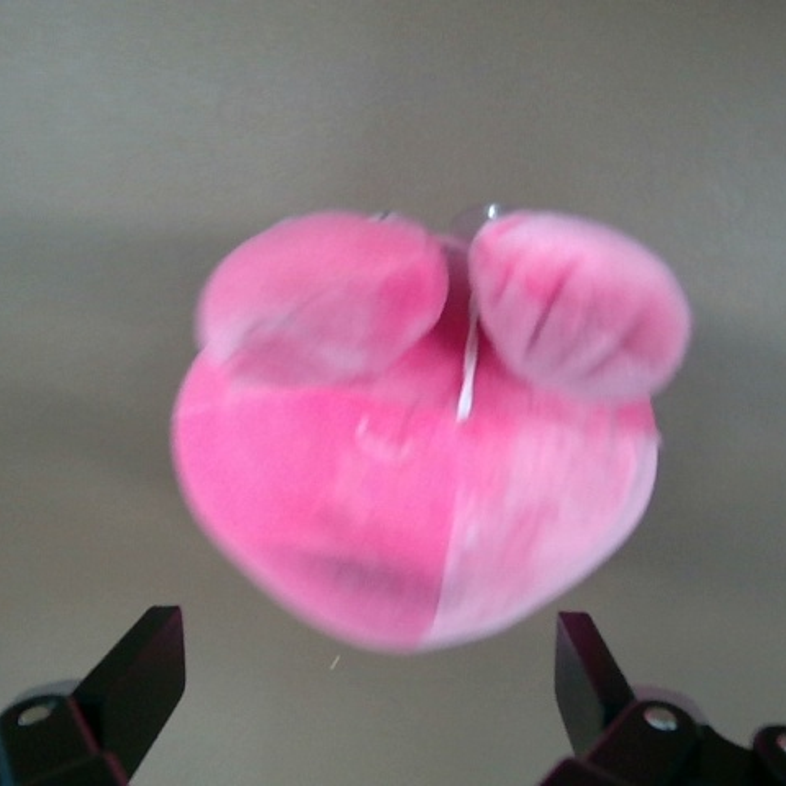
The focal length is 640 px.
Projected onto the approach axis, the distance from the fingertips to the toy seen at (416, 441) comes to 1.4 centimeters.
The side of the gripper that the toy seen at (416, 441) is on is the right.
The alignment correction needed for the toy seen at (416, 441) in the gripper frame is 1.0 centimeters right and 4.6 centimeters up.
